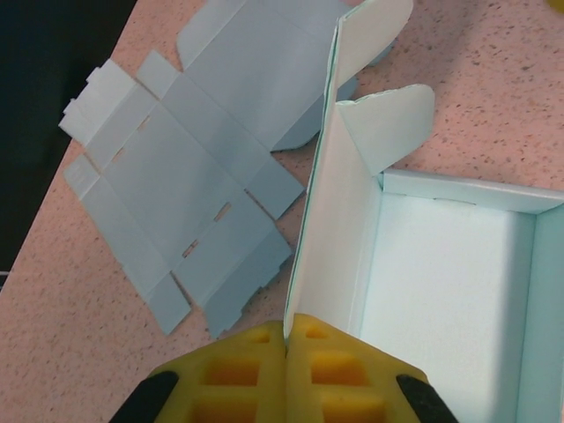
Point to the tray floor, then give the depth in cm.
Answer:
[445,282], 22.6 cm

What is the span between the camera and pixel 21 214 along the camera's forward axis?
0.39 meters

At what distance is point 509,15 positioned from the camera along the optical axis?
0.820ft

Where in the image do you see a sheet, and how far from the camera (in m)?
[189,176], 0.327 m

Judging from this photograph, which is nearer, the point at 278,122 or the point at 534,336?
the point at 534,336

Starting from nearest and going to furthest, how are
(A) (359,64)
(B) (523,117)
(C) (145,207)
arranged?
1. (A) (359,64)
2. (B) (523,117)
3. (C) (145,207)

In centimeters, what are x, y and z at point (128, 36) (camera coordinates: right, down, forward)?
(-18.0, -20.5, 39.8)

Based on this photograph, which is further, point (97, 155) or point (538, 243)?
point (97, 155)

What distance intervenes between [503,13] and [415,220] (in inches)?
6.66

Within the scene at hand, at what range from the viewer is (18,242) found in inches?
15.54

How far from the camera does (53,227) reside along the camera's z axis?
0.38 meters

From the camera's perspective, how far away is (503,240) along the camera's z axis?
22.0cm

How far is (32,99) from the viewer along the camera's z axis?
0.35 m

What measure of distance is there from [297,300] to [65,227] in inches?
14.68

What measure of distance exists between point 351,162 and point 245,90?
0.21 m

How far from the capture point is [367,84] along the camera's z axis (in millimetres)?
281

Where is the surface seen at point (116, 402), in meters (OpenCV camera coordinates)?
(-0.151, 0.175, 0.310)

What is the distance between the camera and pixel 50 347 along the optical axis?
351 mm

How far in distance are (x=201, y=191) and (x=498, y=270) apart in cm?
24.3
